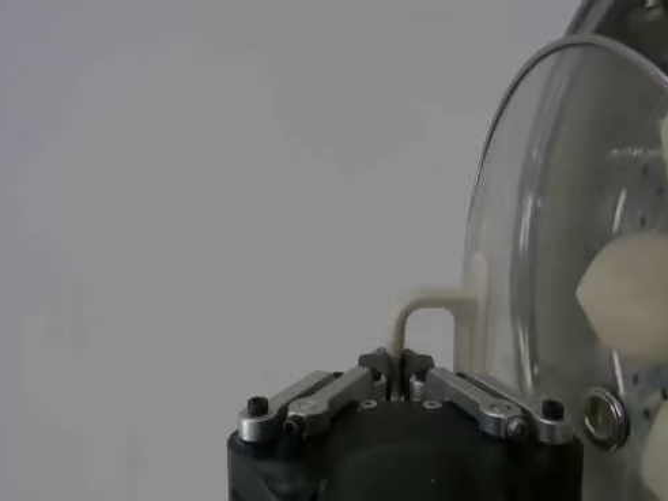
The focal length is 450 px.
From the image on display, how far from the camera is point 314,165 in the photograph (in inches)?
21.49

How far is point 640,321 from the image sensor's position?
8.76 inches

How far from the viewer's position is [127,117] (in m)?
0.560

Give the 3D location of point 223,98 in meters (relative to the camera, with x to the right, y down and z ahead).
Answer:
(-0.132, -0.184, 0.554)

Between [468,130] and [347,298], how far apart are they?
9.98 inches

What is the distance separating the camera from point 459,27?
1.783 feet

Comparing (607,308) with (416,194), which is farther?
(416,194)

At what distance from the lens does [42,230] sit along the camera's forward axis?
1.848 ft

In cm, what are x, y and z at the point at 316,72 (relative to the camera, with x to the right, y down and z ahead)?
(-2.1, -21.6, 54.9)

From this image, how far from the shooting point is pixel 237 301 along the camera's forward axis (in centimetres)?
54.7

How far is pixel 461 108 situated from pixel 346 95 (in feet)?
0.468

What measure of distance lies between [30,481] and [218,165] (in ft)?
1.439

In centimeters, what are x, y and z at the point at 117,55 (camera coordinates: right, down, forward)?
(-26.2, -23.7, 56.3)

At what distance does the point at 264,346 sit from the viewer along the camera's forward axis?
0.543 m

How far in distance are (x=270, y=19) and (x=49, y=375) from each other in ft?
1.657

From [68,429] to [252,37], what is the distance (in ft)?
1.712

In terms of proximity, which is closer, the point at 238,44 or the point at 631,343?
the point at 631,343

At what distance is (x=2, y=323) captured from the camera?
564 millimetres

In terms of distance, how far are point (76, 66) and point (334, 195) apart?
350 mm

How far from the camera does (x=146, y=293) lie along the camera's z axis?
55.4 cm

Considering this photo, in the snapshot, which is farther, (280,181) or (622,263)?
(280,181)
